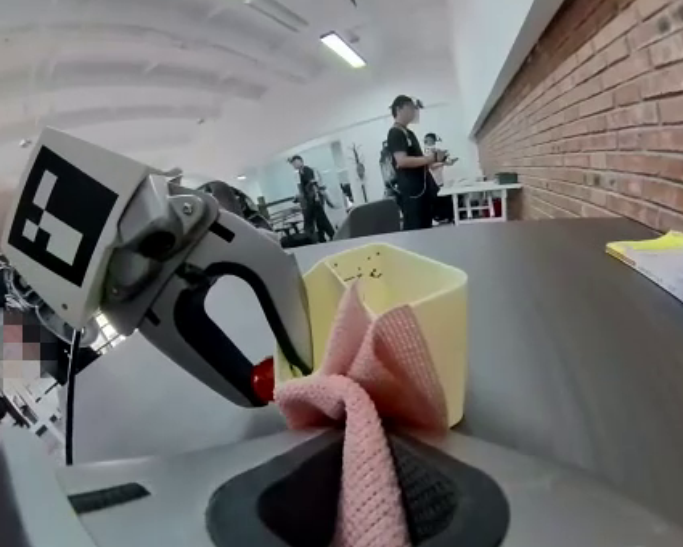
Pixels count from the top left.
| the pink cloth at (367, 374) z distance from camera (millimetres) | 104 |
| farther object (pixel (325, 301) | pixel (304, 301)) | pixel (325, 301) |
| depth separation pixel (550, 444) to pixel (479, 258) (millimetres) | 299 |
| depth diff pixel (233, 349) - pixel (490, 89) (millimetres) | -1169 |
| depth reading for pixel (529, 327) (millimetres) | 199 |
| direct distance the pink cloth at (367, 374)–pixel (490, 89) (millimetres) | 2122 |
